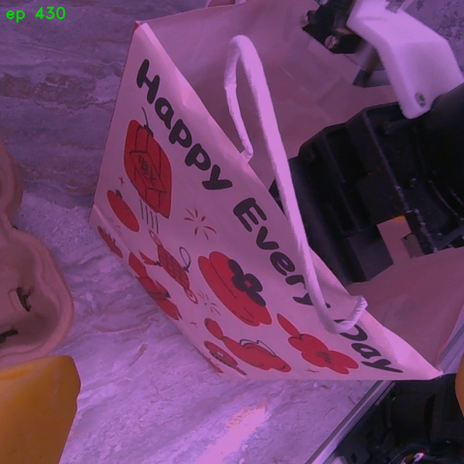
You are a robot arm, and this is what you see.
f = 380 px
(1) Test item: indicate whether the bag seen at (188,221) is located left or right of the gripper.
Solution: Left.
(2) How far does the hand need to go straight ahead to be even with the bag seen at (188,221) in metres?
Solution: Approximately 0.126 m.
